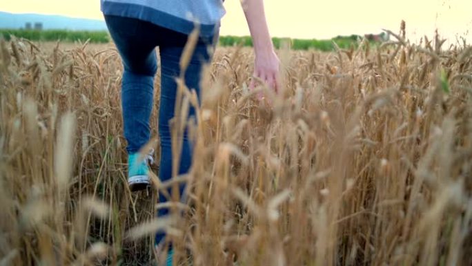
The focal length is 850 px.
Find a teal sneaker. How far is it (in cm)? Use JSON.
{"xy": [139, 171], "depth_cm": 339.9}
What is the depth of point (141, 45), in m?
3.09
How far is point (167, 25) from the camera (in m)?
2.91
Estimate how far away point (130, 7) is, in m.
2.94
